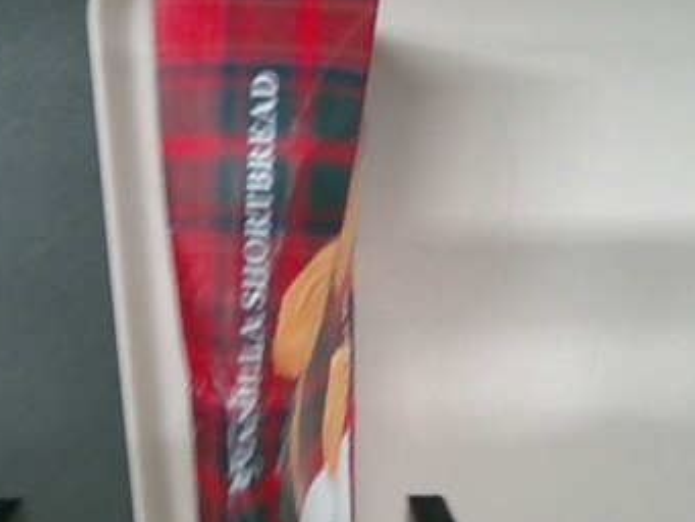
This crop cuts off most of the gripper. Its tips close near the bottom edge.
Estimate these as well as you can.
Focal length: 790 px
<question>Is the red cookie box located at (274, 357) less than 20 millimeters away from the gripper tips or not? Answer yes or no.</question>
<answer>no</answer>
